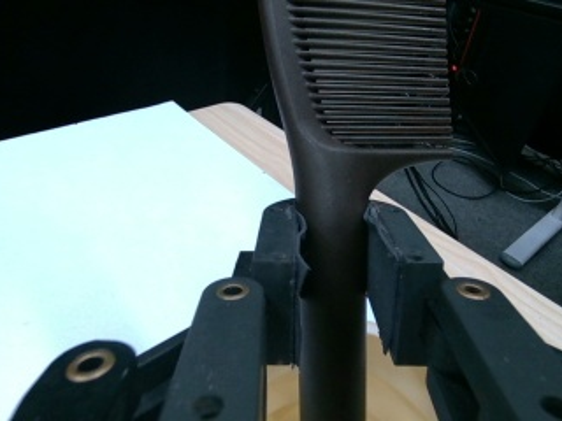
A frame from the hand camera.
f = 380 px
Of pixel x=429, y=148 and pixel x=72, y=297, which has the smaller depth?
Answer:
Pixel x=429, y=148
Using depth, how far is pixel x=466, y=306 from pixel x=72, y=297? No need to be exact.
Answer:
Approximately 27 cm
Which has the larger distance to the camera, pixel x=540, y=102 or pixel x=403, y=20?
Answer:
Pixel x=540, y=102
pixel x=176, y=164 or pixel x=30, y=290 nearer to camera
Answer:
Pixel x=30, y=290
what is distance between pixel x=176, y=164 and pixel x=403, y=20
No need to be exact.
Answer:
Approximately 34 cm
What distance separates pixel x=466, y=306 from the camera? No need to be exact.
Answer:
Approximately 6 cm
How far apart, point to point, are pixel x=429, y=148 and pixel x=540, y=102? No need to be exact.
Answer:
Approximately 147 cm
